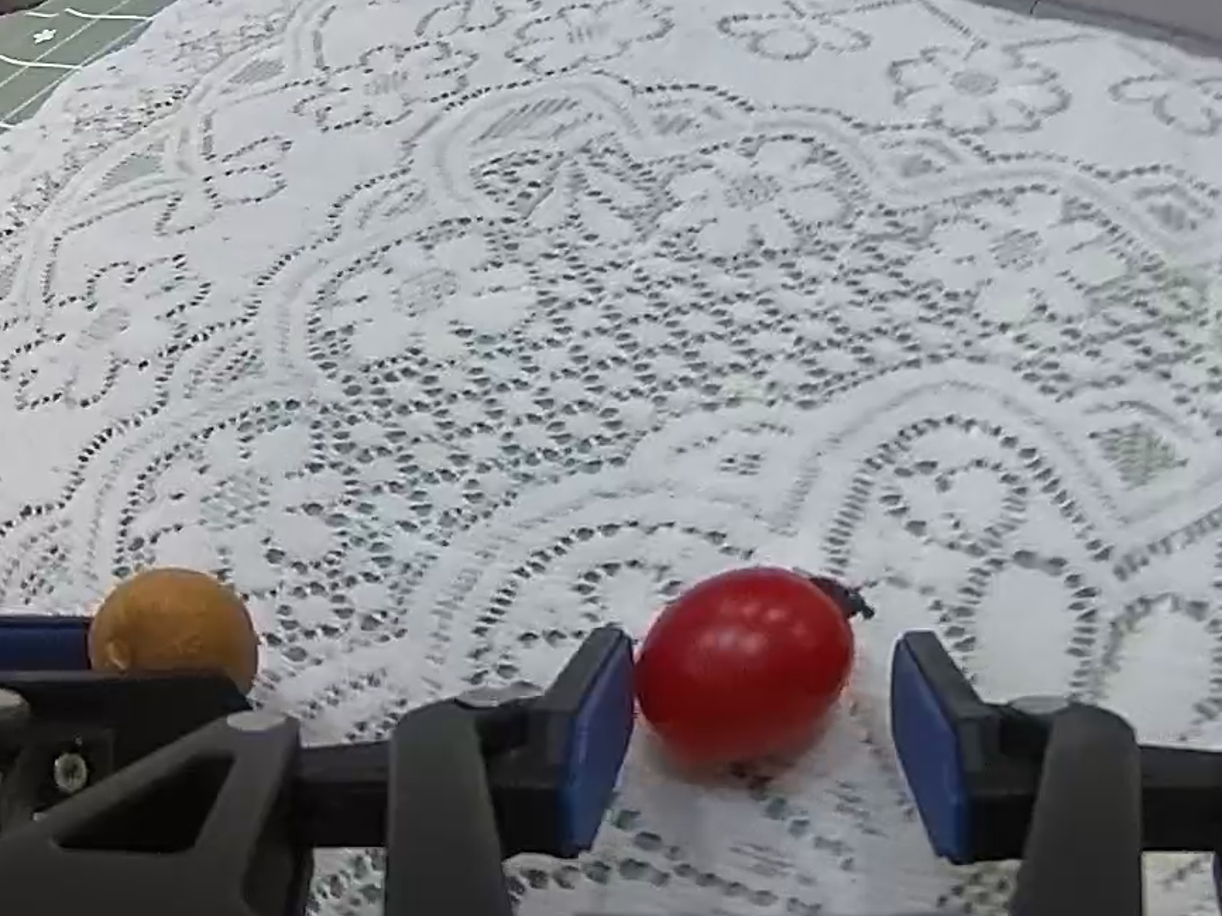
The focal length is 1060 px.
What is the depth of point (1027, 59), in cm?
34.5
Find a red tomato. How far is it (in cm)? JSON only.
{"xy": [747, 661], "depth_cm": 14.0}
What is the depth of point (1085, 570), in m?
0.192
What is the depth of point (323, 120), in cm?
32.9
